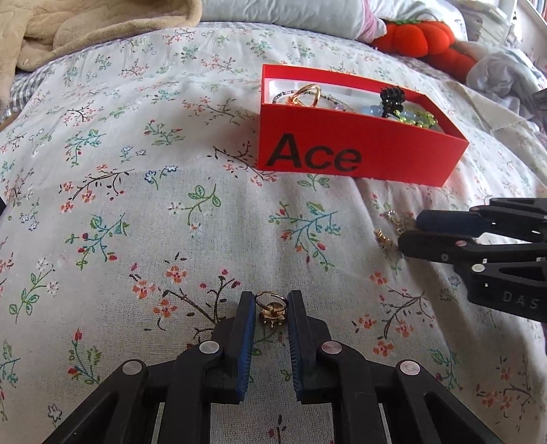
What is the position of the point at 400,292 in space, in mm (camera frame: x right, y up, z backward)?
(77, -38, -137)

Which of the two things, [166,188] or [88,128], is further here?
[88,128]

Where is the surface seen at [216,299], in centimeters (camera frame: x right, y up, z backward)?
(-2.9, -3.5, -12.1)

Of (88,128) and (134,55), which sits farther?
(134,55)

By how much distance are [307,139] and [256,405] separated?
0.537 ft

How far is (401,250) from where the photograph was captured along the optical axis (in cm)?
15.9

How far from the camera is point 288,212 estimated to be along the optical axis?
0.539 feet

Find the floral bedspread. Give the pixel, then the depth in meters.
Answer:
[144, 212], 0.143 meters

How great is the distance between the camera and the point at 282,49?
378 mm

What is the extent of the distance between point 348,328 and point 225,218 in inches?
3.79

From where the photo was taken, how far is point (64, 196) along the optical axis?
0.453 ft

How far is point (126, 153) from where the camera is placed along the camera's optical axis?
0.174 metres

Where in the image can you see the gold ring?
(271, 309)

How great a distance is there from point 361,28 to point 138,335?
88.5 centimetres

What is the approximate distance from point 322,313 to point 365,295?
0.029 metres

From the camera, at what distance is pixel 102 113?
0.208 m

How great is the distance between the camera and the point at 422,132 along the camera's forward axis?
15.8cm

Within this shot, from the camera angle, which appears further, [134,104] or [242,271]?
[134,104]

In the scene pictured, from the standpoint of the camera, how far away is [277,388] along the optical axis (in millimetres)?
97
